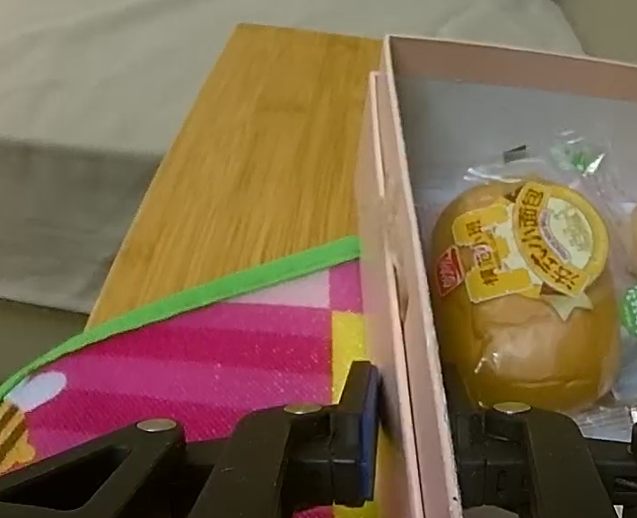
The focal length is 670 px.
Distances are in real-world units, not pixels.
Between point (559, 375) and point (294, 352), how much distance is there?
0.077 m

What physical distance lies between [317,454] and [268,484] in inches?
0.71

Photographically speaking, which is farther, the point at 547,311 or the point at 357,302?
the point at 357,302

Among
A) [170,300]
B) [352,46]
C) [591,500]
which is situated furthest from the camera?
[352,46]

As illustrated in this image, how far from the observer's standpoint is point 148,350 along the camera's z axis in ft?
0.642

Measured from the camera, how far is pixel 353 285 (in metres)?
0.224

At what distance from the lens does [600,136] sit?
0.780 feet

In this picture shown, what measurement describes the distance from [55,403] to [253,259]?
9.2cm

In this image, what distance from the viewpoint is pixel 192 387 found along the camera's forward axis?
18.5 centimetres

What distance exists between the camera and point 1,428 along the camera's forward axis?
0.172 meters

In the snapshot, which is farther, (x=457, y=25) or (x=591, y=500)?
(x=457, y=25)

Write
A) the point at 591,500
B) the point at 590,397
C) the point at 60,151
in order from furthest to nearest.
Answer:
the point at 60,151
the point at 590,397
the point at 591,500

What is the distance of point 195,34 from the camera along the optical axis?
54.1 centimetres

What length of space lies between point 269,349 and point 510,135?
4.63 inches

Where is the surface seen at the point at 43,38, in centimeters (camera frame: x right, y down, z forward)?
(-24.3, -18.5, 53.0)

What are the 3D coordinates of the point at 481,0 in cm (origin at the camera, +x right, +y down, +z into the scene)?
(16.4, -26.6, 64.5)

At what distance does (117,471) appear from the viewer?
0.266 feet

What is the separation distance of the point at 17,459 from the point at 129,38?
1.474ft

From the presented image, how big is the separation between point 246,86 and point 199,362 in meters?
0.183

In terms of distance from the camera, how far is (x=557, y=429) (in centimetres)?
9.4

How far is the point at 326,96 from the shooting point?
332mm

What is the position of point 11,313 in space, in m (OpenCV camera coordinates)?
(-0.285, 0.053, 0.578)

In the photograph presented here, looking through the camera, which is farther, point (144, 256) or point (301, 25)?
point (301, 25)
